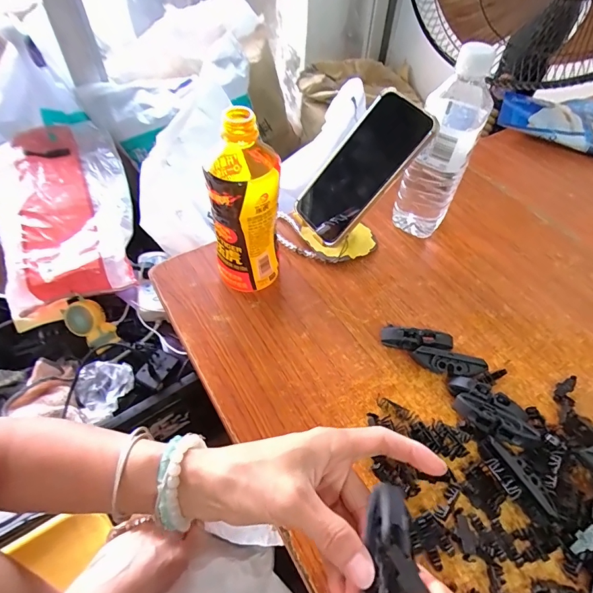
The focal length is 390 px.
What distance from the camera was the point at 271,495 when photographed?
21.4cm

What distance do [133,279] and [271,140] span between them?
2.711 feet

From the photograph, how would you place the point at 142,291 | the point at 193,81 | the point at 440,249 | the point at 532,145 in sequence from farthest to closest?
the point at 193,81
the point at 142,291
the point at 532,145
the point at 440,249

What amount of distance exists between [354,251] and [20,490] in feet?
1.29

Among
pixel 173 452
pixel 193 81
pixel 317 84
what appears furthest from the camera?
pixel 317 84

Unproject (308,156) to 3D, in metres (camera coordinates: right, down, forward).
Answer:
(0.021, -0.238, 0.665)

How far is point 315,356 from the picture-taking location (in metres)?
0.40

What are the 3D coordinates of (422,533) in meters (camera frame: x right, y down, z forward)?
(0.097, 0.183, 0.300)

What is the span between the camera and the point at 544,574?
293 millimetres

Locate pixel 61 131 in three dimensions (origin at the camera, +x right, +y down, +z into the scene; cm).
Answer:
(-51.9, -36.4, 86.2)

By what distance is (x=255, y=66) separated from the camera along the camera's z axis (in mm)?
1200

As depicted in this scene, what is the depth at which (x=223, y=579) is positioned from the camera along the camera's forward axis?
49.5cm

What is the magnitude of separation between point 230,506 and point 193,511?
4.1 centimetres

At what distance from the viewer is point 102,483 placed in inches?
10.50

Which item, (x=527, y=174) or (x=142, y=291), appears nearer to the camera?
(x=527, y=174)

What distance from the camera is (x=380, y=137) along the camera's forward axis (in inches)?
16.44

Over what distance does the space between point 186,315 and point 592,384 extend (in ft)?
1.40

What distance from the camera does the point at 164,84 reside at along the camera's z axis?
969 mm

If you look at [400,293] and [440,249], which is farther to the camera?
[440,249]

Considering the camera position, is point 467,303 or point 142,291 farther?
point 142,291

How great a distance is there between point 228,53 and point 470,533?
1.12 meters

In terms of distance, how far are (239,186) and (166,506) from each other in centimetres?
24.7

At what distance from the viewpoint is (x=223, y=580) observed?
49.4 cm
